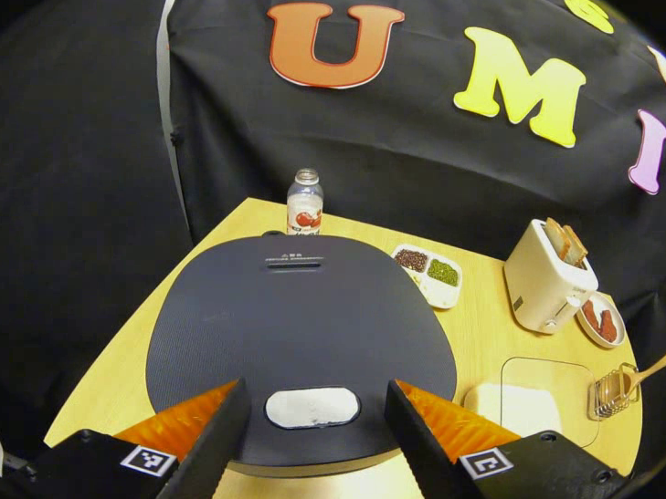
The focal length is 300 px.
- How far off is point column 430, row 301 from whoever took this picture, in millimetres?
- 470 mm
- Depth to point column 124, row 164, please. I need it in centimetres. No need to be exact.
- 59 cm
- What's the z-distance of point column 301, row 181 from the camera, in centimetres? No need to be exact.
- 45 cm
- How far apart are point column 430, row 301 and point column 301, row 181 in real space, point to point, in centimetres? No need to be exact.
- 31 cm
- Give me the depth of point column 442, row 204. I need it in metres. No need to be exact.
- 0.69 m
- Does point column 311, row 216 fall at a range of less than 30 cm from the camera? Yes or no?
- No
